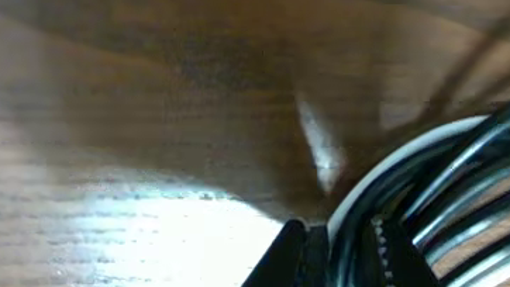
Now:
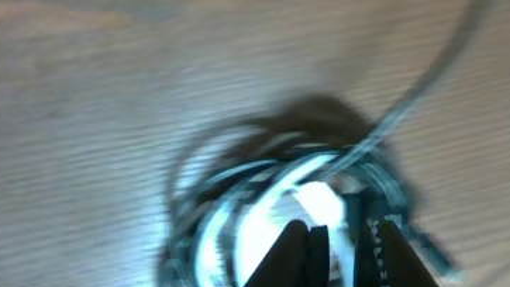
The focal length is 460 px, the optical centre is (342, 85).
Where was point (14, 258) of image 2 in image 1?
out of view
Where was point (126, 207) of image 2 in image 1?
out of view
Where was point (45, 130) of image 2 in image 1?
out of view
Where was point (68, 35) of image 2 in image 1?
[16, 84]
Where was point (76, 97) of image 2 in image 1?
[19, 211]
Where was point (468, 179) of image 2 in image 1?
out of view
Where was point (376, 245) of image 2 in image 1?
on the gripper
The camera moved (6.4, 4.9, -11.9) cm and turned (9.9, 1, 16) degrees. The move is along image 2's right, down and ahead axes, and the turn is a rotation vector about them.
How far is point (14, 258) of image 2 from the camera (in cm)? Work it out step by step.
In image 1: out of view, so can't triangulate
Estimated depth ≈ 19.9 cm
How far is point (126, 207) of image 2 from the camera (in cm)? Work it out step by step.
In image 1: out of view, so can't triangulate
Estimated depth ≈ 21.1 cm
